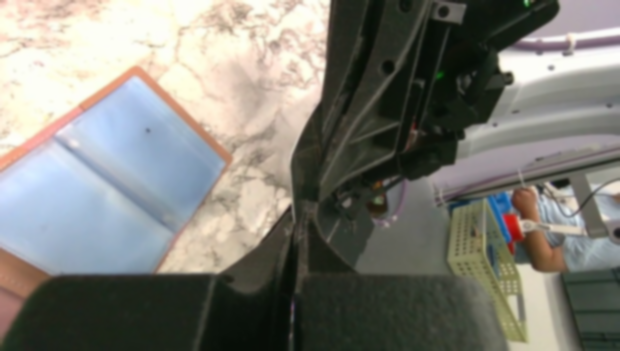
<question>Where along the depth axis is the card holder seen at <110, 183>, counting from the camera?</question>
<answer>0.200m</answer>
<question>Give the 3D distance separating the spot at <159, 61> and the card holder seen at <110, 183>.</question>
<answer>0.117m</answer>
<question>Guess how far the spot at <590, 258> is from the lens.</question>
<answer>1.248m</answer>
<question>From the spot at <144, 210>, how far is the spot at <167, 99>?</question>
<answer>0.092m</answer>
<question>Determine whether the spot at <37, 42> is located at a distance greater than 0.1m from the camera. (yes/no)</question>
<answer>yes</answer>
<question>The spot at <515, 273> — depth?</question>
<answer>0.827m</answer>
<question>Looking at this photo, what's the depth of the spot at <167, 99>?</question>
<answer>0.248m</answer>
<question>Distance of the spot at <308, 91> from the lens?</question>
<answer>0.438m</answer>
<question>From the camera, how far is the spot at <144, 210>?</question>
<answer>0.213m</answer>
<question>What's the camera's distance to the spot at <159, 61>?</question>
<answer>0.260m</answer>
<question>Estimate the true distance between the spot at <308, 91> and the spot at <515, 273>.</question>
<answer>0.761m</answer>
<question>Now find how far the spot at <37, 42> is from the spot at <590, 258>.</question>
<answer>1.701m</answer>
